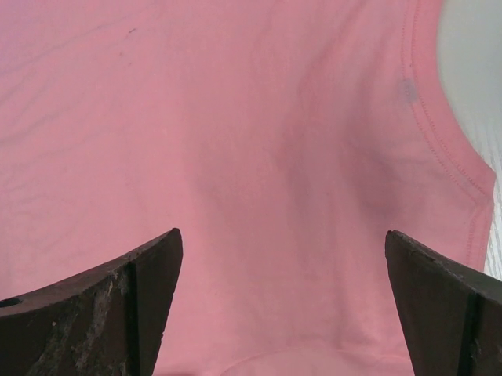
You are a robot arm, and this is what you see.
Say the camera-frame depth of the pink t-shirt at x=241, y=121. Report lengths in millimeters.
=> 263 mm
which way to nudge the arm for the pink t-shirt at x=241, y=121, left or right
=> left
